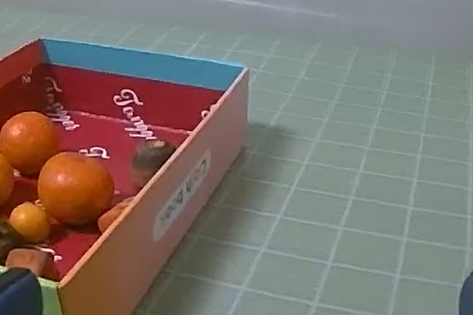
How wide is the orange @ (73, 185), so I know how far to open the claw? 4 centimeters
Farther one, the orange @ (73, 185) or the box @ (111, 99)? the box
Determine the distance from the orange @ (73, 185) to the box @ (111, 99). 14 centimeters
